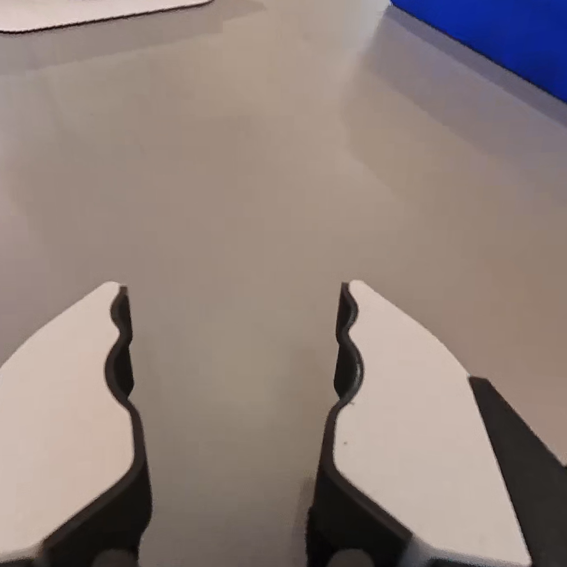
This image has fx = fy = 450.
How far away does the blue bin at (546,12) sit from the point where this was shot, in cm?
39.6cm
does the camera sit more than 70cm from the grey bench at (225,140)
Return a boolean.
False
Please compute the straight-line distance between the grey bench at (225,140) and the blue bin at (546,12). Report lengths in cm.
27.8cm
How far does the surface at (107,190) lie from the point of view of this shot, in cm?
27.4cm
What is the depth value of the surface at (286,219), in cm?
27.7cm
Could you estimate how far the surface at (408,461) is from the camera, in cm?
7.3cm
